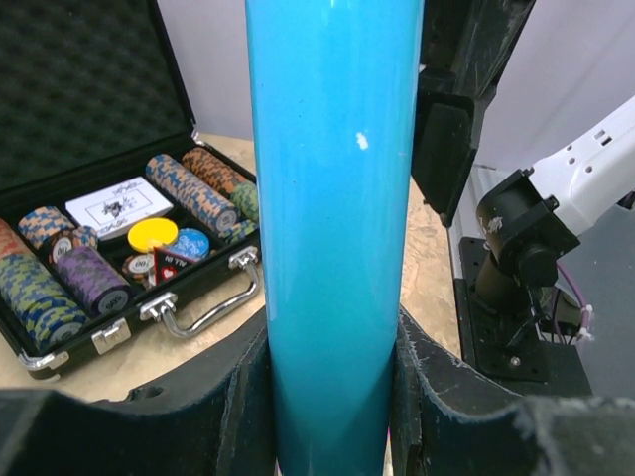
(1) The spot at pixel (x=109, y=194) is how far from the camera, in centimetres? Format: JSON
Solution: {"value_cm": 51.0}
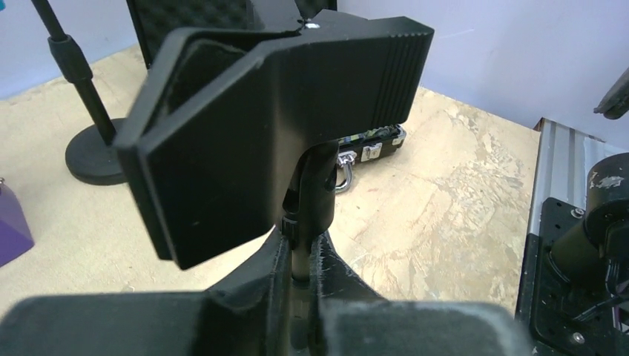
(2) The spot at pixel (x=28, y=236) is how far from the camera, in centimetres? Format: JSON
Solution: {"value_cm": 31.1}
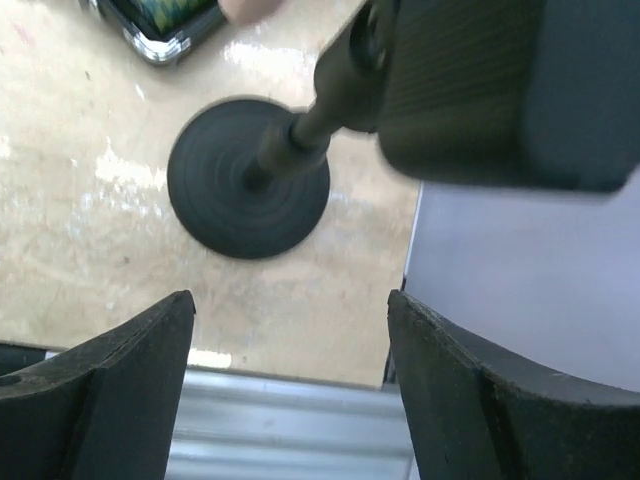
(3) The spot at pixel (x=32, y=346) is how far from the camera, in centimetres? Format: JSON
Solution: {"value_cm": 26.1}
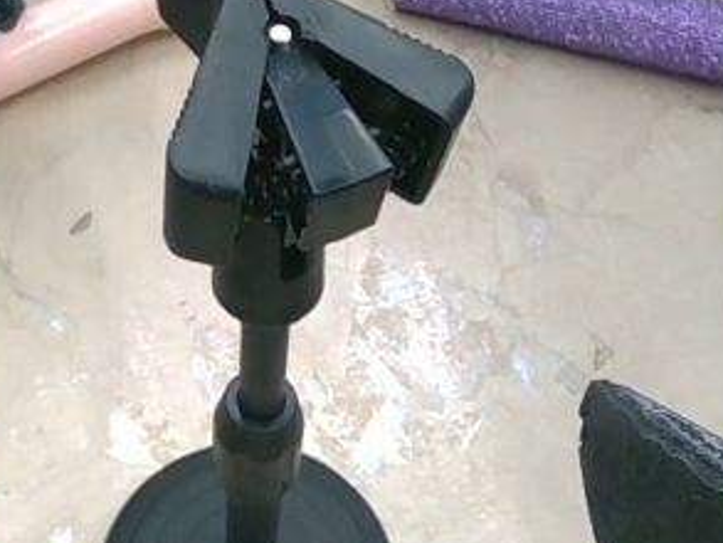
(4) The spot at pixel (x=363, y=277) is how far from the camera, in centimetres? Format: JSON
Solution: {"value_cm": 48.1}
